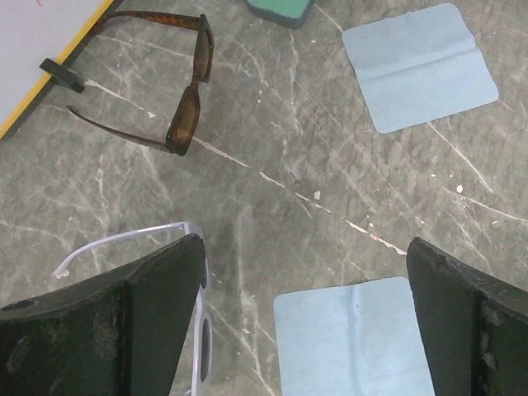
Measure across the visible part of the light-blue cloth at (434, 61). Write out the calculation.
Actual size ≈ 13.9 cm
Edge pixels: (359, 84), (478, 48)
Size in pixels = sqrt((478 - 359)^2 + (84 - 48)^2) = 124 px
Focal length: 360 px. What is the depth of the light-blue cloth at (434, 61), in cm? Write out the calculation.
Depth = focal length * actual size / size in pixels = 360 * 13.9 / 124 = 40.4 cm
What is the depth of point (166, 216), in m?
0.356
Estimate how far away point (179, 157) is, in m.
0.370
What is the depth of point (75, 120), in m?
0.382
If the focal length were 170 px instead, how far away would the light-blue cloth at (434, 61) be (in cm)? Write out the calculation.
Depth = focal length * actual size / size in pixels = 170 * 13.9 / 124 = 19.1 cm
